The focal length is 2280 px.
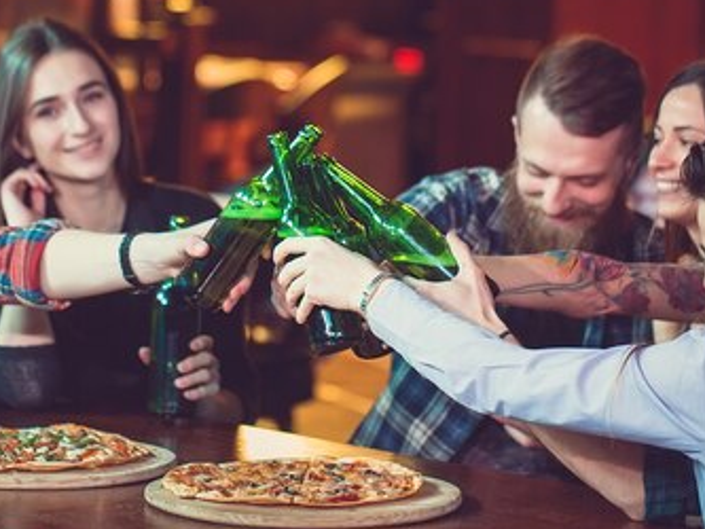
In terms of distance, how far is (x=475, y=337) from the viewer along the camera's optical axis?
2.56m

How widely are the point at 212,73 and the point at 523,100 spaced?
5584 millimetres

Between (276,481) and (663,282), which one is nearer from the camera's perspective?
(276,481)

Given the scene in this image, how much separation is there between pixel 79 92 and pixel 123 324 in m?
0.37

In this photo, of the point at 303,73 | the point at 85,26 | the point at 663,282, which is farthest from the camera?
the point at 303,73

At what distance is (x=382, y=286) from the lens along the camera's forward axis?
265 centimetres

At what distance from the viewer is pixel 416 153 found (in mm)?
9537

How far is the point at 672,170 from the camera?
10.7 feet

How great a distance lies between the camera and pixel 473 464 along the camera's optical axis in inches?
128

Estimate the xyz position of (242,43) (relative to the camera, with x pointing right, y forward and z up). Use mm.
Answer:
(-497, 10260, 999)

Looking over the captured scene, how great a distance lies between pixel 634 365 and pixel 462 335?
0.22 metres

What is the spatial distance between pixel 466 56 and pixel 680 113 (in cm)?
531

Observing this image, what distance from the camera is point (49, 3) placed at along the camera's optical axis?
723 cm

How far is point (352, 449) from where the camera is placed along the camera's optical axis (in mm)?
2996

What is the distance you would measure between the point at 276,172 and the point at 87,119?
0.78 metres

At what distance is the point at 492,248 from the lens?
341 cm

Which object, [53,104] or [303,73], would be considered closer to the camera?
[53,104]

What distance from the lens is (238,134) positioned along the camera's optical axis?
770 centimetres

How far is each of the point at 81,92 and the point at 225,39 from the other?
22.1 feet

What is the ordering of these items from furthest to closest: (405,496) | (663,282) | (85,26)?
(85,26) > (663,282) > (405,496)

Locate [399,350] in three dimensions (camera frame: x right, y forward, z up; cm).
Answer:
(5, 261, -10)

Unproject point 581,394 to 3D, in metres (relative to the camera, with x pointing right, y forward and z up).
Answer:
(0.25, 2.45, -0.14)

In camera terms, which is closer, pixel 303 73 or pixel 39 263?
pixel 39 263
